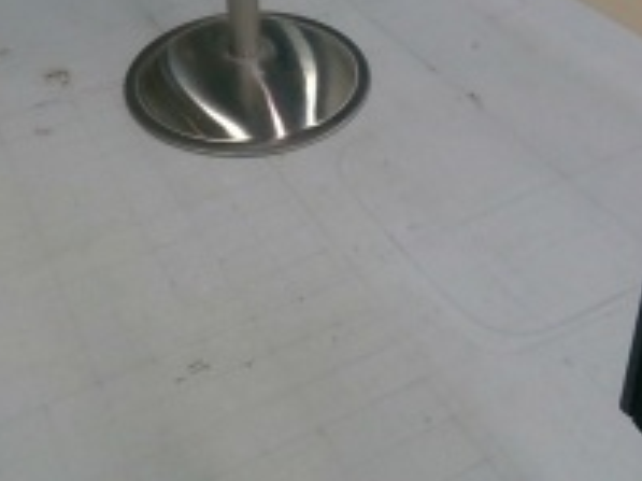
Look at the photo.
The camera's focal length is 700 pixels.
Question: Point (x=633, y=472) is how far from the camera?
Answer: 26.7 cm

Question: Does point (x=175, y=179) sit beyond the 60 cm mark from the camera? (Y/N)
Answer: N

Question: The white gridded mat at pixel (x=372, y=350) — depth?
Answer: 29.8 cm

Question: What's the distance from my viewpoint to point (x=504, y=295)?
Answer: 32.1 cm

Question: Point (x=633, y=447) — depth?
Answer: 27.5 cm

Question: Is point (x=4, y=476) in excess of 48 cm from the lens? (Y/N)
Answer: N

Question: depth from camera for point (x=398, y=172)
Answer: 37.3 cm

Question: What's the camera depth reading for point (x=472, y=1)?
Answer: 49.3 cm

